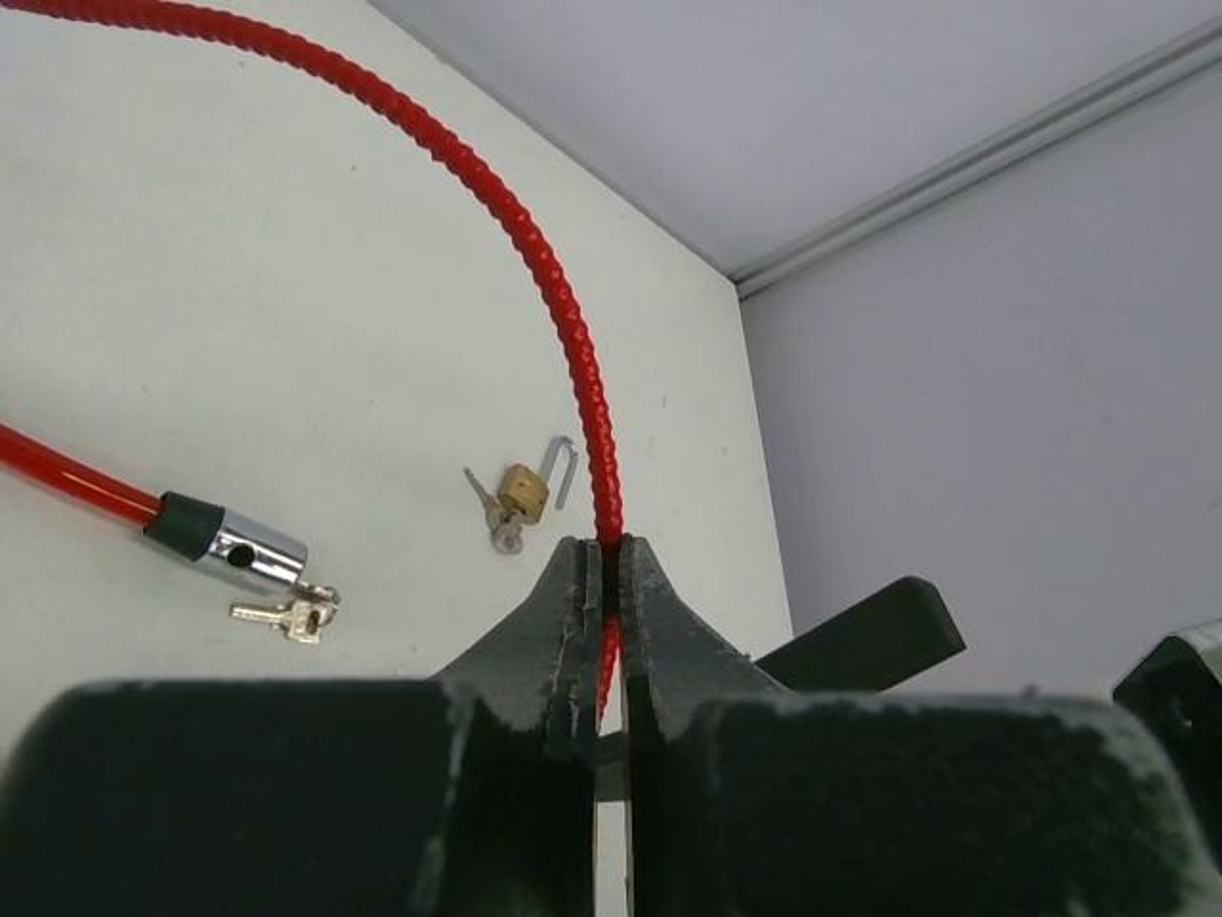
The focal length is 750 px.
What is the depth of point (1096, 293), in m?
0.633
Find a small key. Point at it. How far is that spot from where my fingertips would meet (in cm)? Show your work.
Where the fingertips would meet: pixel (612, 557), depth ≈ 14.9 cm
Small key: pixel (302, 616), depth ≈ 33.2 cm
Ahead = object depth - fingertip depth = 33.2 - 14.9 = 18.3 cm
Right of the fingertips ≈ -13.8 cm
Down from the fingertips ≈ 4.9 cm
Straight-line distance = √(ahead² + right² + down²) = √(18.3² + (-13.8)² + 4.9²) = 23.4 cm
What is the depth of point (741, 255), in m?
0.829
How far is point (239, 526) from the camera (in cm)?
30.5
